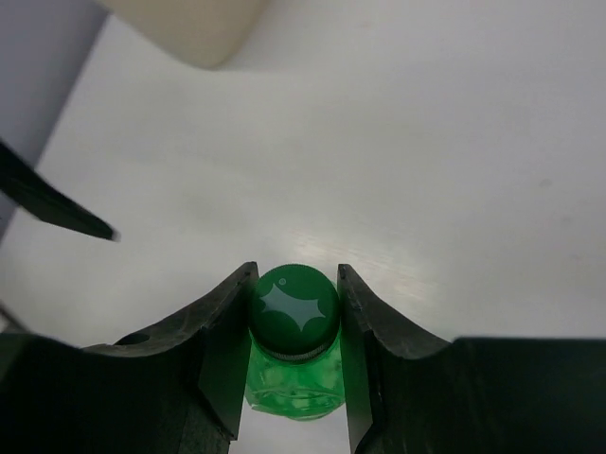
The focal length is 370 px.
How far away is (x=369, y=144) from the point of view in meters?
0.400

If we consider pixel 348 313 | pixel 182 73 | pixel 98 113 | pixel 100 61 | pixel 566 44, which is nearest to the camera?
pixel 348 313

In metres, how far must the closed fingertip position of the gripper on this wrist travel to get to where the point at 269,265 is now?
0.271

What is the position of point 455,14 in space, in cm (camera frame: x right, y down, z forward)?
(15.5, -22.5, 39.5)

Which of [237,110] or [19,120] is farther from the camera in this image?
[19,120]

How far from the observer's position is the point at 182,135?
542mm

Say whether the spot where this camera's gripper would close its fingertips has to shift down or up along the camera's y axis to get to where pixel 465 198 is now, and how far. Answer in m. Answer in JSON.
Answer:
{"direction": "up", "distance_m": 0.043}

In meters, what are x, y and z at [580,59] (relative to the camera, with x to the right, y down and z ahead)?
(0.240, -0.147, 0.327)

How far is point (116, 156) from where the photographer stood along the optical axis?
60.1cm

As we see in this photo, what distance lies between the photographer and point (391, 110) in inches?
15.69

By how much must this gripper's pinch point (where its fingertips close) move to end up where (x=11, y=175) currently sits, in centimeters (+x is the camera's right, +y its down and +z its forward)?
(-16.3, -4.7, 5.8)

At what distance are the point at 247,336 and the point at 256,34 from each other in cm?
51.3

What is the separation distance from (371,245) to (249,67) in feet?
1.043

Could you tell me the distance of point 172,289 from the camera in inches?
18.48

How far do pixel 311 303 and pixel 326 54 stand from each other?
16.10 inches

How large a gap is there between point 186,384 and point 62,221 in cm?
21.0

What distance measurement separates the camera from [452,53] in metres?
0.384

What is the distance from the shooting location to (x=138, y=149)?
0.579 metres

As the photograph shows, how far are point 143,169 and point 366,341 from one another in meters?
0.564

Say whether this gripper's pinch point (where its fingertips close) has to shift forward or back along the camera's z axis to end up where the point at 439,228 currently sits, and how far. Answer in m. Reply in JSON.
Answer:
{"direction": "forward", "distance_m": 0.194}

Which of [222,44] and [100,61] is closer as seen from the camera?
[222,44]

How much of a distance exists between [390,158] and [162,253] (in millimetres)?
320

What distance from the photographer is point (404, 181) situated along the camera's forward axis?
0.371 meters

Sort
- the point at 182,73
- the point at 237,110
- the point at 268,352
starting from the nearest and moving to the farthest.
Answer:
the point at 268,352 → the point at 237,110 → the point at 182,73

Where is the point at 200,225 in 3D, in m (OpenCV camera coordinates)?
(-0.143, 0.002, 0.477)

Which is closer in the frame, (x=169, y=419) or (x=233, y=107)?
(x=169, y=419)

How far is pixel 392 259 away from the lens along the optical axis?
35.6 cm
